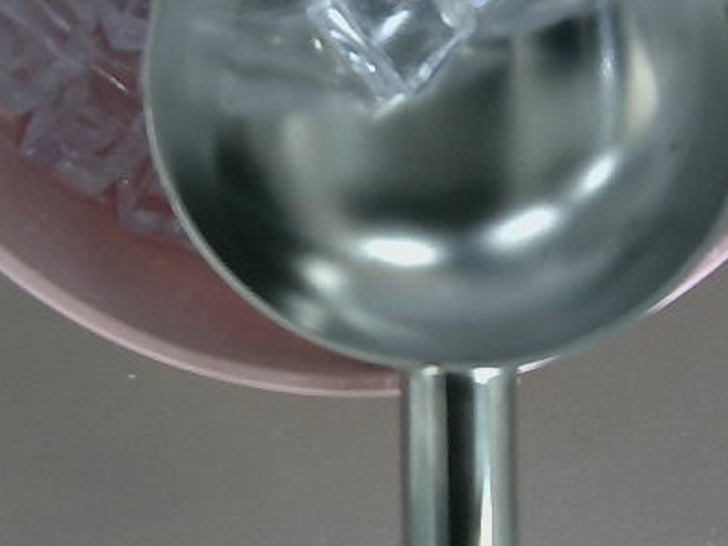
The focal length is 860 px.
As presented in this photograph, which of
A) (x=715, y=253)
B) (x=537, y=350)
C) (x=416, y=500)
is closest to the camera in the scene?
(x=416, y=500)

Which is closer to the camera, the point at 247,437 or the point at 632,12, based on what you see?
the point at 632,12

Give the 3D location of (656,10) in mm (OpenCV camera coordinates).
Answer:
(53, -47, 154)

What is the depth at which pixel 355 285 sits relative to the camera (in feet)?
0.490

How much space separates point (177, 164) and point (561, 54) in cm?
7.0

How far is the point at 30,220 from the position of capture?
7.00 inches

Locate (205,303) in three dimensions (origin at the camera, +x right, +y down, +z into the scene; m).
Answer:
(-0.034, 0.007, 0.187)

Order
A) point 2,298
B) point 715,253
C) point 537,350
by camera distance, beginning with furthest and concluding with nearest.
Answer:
point 2,298 > point 715,253 > point 537,350

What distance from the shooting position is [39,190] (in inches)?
7.48

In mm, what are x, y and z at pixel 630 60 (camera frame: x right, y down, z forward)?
(47, -38, 152)

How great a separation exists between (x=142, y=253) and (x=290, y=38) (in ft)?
0.219

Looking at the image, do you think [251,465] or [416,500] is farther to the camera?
[251,465]

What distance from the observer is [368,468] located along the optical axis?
25.1cm

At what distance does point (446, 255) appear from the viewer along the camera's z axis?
0.149 meters

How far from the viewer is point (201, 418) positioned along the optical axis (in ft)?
0.819

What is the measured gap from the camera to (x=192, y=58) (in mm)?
158

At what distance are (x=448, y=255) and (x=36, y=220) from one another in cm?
8.9

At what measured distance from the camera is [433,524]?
11.7cm

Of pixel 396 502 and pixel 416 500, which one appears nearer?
pixel 416 500

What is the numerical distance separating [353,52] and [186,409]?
134 millimetres

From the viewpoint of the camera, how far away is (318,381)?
165 mm

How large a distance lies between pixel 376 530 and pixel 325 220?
0.435ft

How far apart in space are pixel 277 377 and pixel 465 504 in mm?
60
